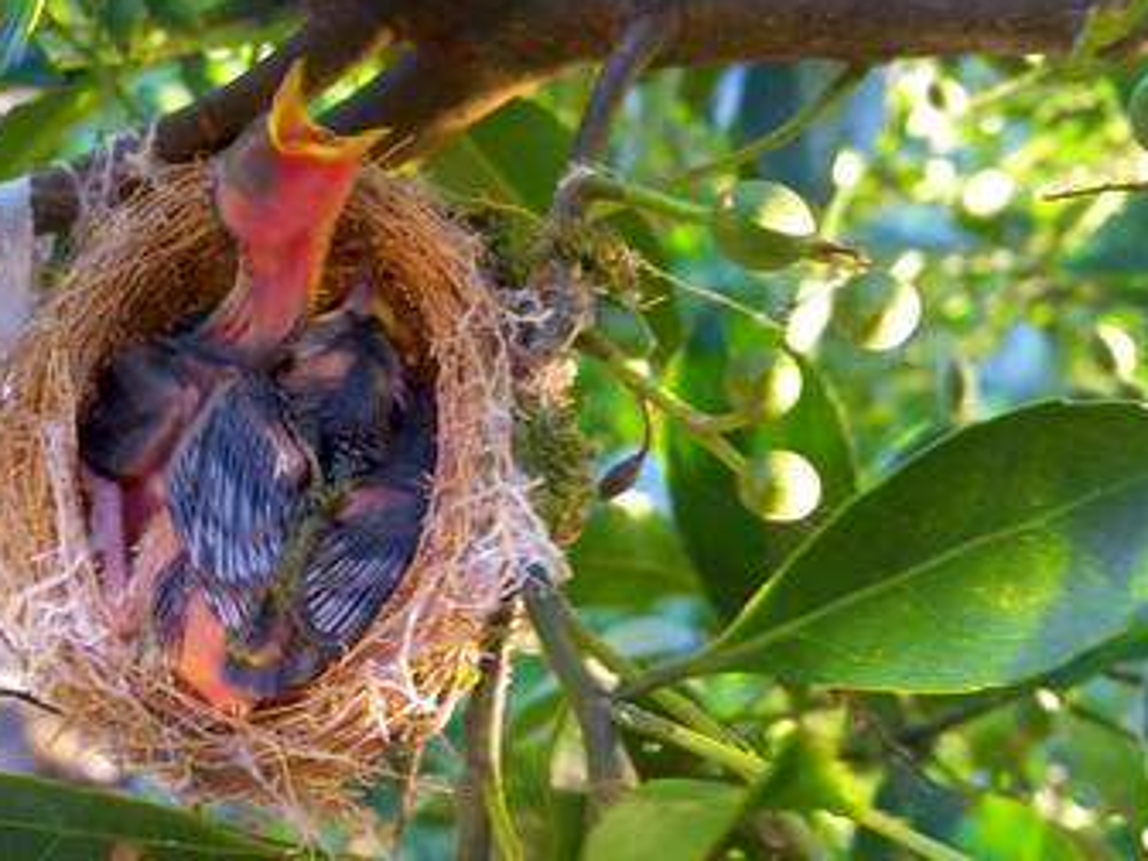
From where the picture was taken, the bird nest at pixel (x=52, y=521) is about 16.0in away.
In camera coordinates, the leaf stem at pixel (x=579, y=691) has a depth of 13.7in.
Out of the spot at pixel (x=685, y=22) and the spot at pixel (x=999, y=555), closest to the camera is the spot at pixel (x=999, y=555).
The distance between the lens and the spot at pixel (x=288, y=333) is 17.3in.
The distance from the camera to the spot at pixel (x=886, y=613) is 13.4in.
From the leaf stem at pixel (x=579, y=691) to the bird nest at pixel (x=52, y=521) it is 3.3in.
